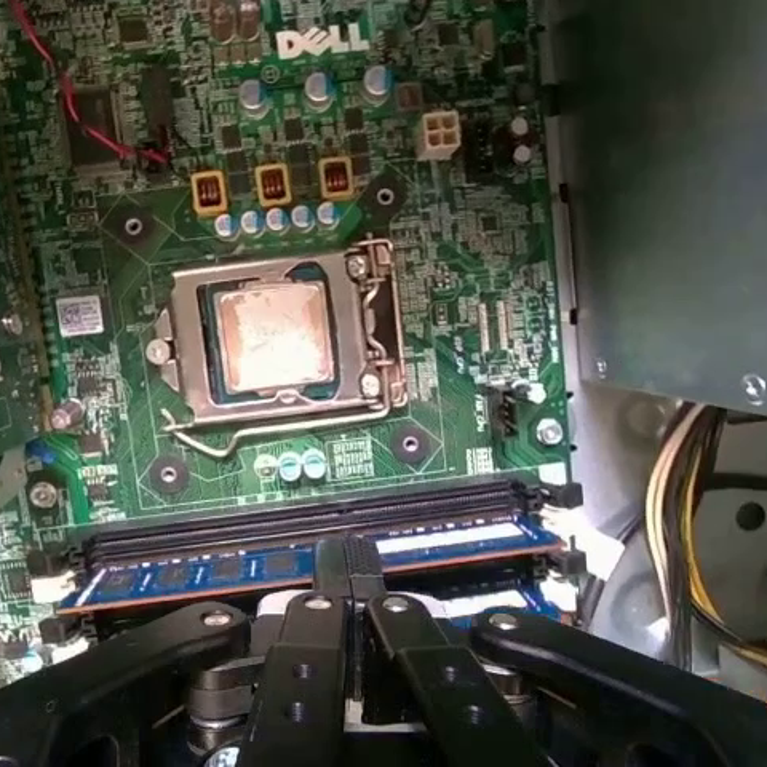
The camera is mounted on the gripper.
Operator: Which edge of the photo, left or right, is the motherboard located at [216, 251] farther from?
Robot: right
Operator: If the motherboard located at [216, 251] were pushed sideways toward the image's nearest edge, would it go left or right?
Robot: left
